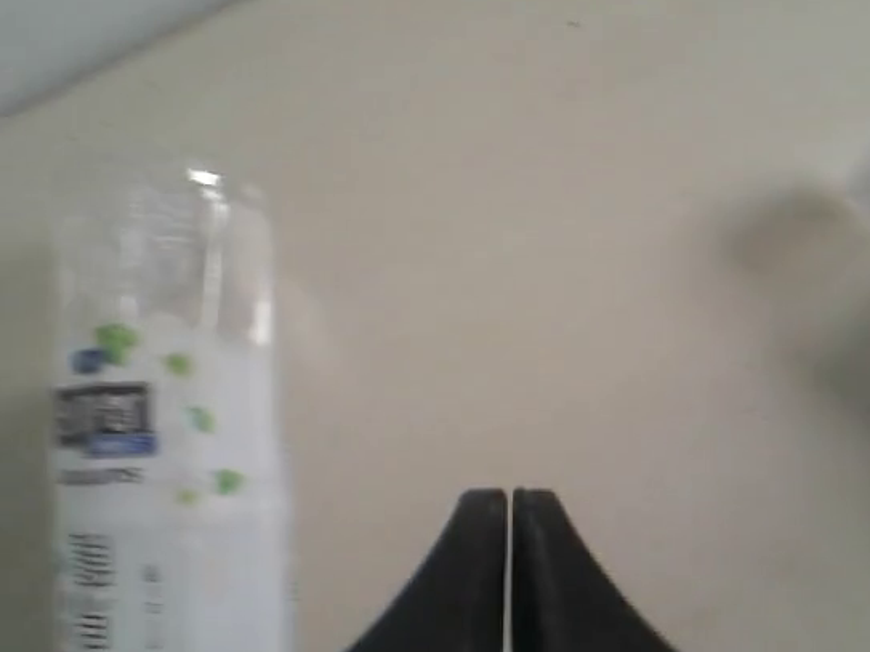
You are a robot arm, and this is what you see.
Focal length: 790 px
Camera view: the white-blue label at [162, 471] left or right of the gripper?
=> left
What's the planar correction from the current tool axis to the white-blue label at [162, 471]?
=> left by 91 mm, down by 32 mm
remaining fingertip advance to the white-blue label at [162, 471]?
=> 79 mm
